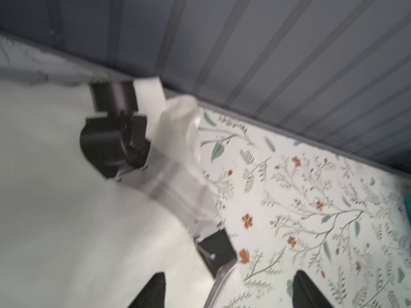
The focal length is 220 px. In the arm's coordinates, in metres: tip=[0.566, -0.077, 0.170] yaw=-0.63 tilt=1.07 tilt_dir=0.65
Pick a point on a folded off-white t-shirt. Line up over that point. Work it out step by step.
Folded off-white t-shirt: pixel (18, 201)
Going straight down, the gripper lands at: (155, 292)
Offset right in the image ≈ -0.106 m
Offset up in the image ≈ 0.047 m
Image right, in the arm's axes = (cos(yaw), sin(yaw)) = (cos(-0.63), sin(-0.63)) = (0.808, -0.589)
Image up, in the arm's axes = (-sin(yaw), cos(yaw)) = (0.589, 0.808)
Move = offset right × image right + offset up × image up = -0.106 × (0.808, -0.589) + 0.047 × (0.589, 0.808) = (-0.058, 0.100) m
New position = tip + move = (0.566, -0.077) + (-0.058, 0.100) = (0.508, 0.023) m
Distance to move = √((-0.058)² + 0.100²) = 0.116 m
Lined up before moving (within 0.02 m)? 0.116 ≥ 0.02, so no
